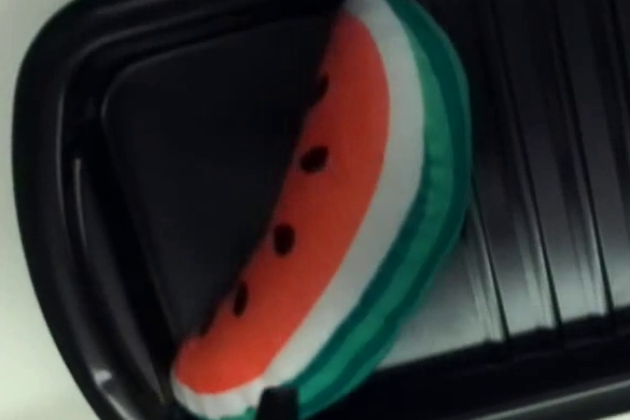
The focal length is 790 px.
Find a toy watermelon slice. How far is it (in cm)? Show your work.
Pixel: (309, 319)
Edge pixels: (278, 196), (436, 271)
Span in pixels = sqrt((436 - 278)^2 + (271 - 196)^2) = 175 px
Real span: about 4.7 cm
Depth = focal length * real span / span in pixels = 790 * 4.7 / 175 = 21.2 cm
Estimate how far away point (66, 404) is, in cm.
26.6
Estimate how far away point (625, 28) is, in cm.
23.5
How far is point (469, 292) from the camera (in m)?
0.254
